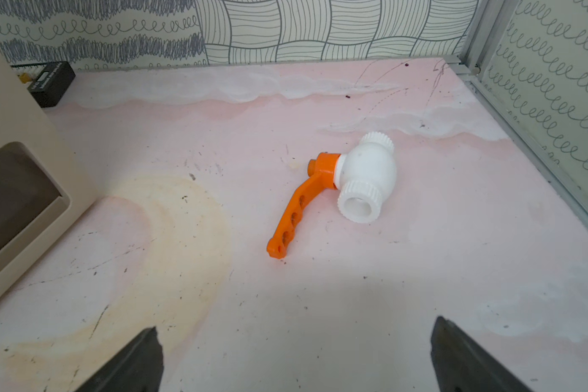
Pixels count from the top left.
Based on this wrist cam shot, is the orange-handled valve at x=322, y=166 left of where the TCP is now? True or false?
false
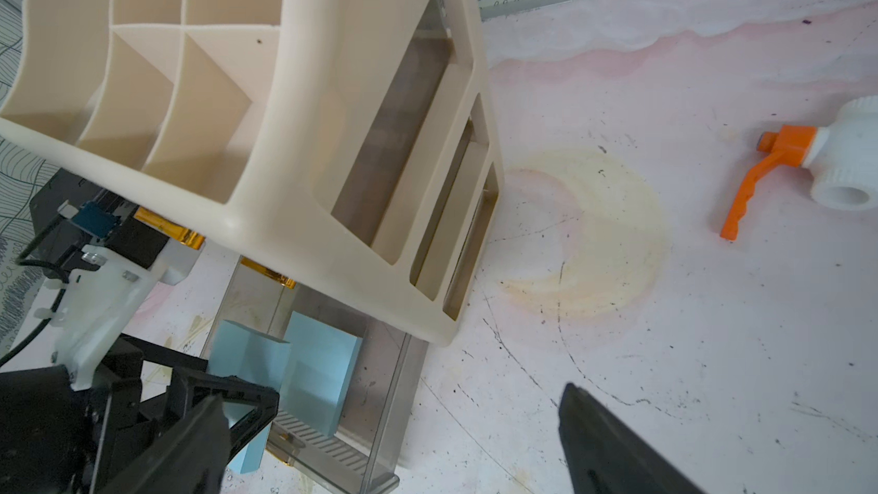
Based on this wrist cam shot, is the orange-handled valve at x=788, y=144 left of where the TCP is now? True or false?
false
